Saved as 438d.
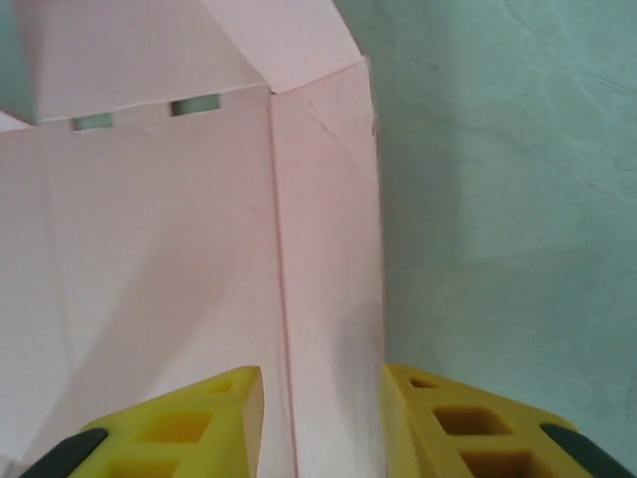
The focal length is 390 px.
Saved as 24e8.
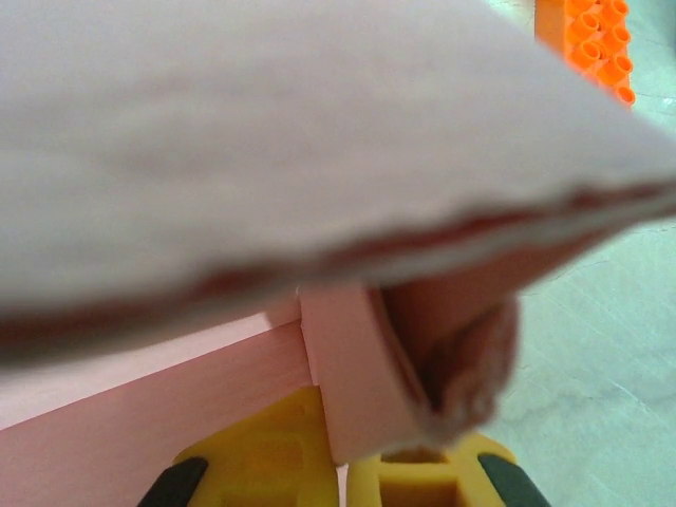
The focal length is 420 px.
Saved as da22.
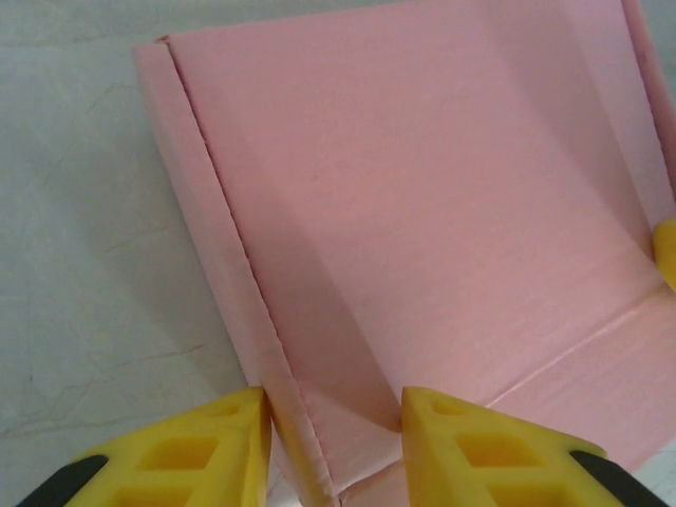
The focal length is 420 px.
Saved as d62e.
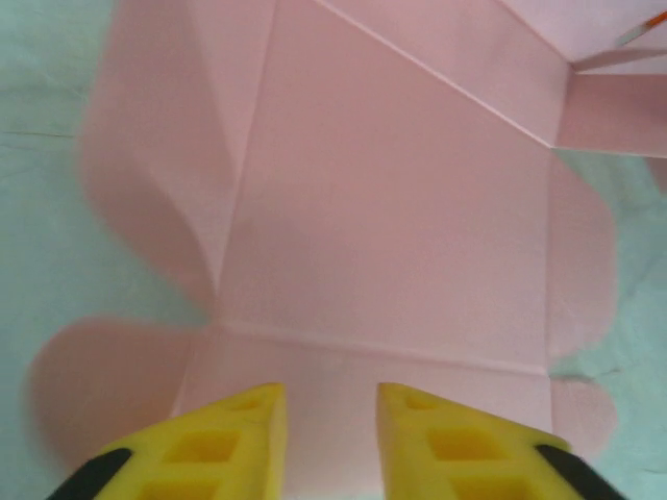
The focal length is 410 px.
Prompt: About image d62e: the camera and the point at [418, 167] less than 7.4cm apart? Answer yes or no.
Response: No.

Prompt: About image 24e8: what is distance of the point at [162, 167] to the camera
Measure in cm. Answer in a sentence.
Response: Relative to the camera, the point at [162, 167] sits at a depth of 13.1cm.

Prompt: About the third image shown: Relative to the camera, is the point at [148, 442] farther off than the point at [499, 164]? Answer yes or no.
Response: No.

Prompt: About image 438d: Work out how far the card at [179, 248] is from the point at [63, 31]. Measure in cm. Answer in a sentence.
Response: Taking depth into account, the card at [179, 248] and the point at [63, 31] are 9.1cm apart.

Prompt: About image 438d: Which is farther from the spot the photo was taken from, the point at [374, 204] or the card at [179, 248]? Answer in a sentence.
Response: As for the point at [374, 204] and the card at [179, 248], the farther away is the card at [179, 248].

